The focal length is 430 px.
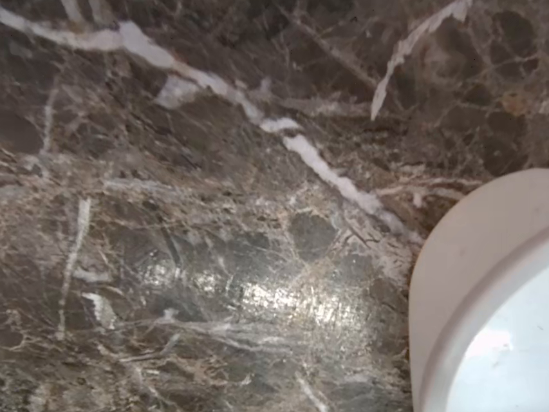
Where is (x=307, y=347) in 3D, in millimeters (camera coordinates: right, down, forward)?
(13, 53, 165)

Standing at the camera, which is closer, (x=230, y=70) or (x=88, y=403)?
(x=230, y=70)

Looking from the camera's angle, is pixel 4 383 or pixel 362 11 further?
pixel 4 383

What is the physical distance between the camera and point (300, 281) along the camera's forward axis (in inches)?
6.17

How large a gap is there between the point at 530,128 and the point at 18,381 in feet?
0.68

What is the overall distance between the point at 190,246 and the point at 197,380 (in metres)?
0.05

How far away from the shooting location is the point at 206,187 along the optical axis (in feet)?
0.49

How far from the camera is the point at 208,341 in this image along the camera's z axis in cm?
16.6

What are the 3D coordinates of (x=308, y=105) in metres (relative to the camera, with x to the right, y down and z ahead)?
(0.011, -0.028, 0.140)

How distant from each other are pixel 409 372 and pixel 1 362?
0.16m

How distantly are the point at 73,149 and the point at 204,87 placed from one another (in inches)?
1.79

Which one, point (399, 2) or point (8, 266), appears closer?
point (399, 2)

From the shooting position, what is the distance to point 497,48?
131 millimetres

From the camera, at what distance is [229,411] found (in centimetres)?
17.5

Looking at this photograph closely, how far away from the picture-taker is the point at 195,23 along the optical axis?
13.5 centimetres

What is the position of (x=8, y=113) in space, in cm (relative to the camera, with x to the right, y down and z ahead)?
(-7.8, -2.4, 14.6)

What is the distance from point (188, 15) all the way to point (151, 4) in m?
0.01

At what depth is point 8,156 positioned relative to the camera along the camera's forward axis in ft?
0.49

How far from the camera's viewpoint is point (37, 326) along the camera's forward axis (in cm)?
16.8

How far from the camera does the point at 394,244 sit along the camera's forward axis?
151mm

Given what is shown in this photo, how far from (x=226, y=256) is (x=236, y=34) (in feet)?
0.22
